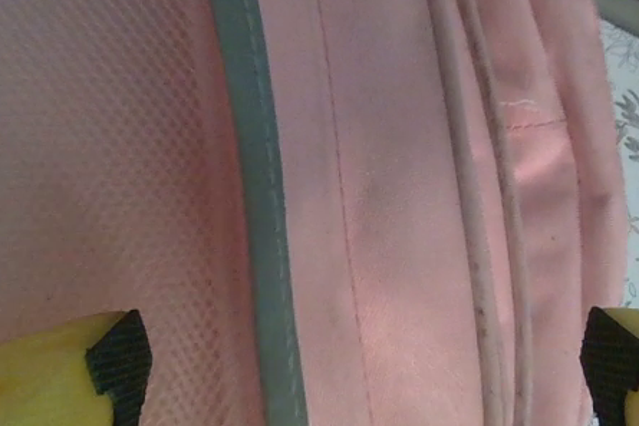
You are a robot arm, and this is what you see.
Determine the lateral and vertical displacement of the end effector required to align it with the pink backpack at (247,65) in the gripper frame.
Just 2.2cm left and 3.7cm up.
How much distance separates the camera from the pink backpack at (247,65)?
10.5cm, roughly.
